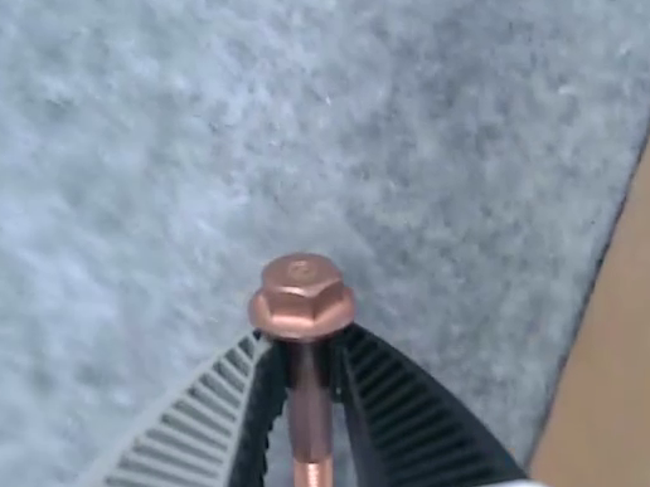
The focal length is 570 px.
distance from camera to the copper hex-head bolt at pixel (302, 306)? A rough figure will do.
approximately 11 cm
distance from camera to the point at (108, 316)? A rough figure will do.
approximately 13 cm
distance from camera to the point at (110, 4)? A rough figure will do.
approximately 13 cm
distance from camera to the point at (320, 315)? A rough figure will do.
approximately 11 cm
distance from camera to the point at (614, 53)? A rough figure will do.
approximately 16 cm
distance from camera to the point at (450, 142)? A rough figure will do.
approximately 15 cm
